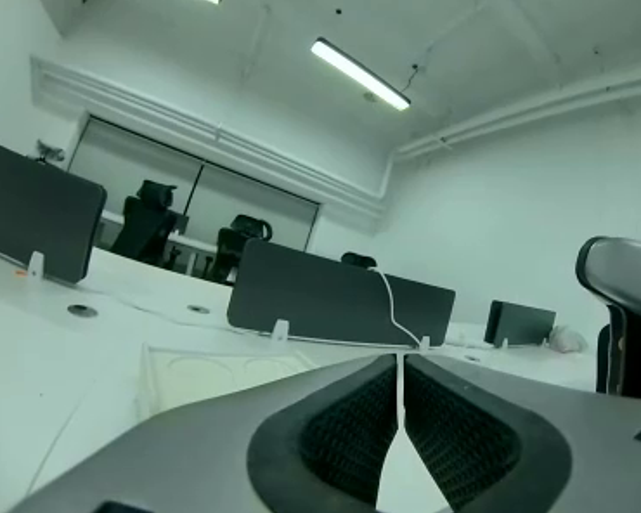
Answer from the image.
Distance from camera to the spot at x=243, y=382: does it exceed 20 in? No
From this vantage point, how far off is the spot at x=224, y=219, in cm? 366.5 cm
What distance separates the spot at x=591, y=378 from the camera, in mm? 670 mm
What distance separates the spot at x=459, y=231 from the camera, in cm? 258.7 cm
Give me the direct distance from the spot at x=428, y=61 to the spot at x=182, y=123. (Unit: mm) 2855 mm
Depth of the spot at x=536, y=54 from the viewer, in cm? 140.8 cm
